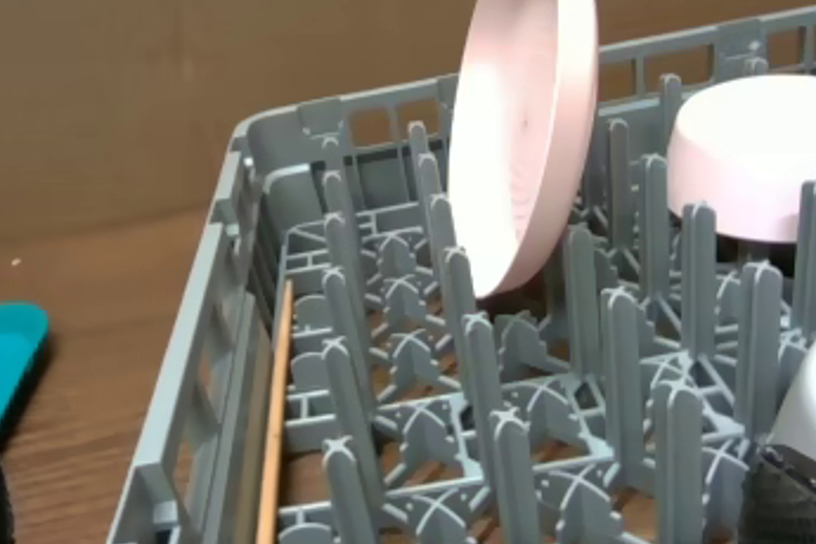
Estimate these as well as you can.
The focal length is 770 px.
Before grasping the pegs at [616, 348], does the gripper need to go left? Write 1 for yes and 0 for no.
0
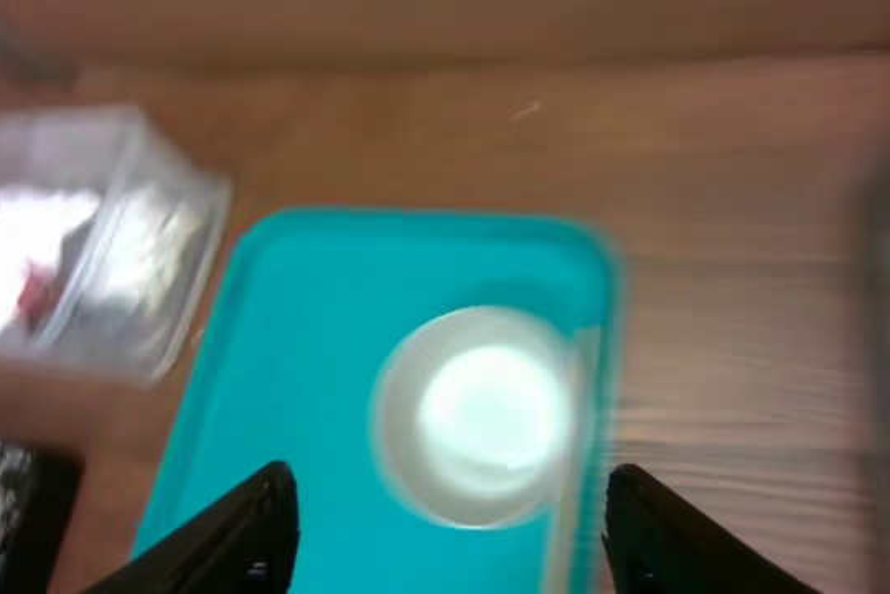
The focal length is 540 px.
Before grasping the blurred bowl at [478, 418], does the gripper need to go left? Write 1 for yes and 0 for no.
0
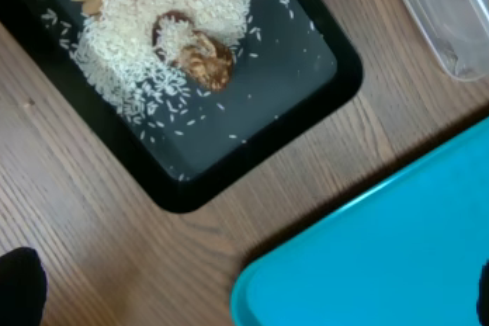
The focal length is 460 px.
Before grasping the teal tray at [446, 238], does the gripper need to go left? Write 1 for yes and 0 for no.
0
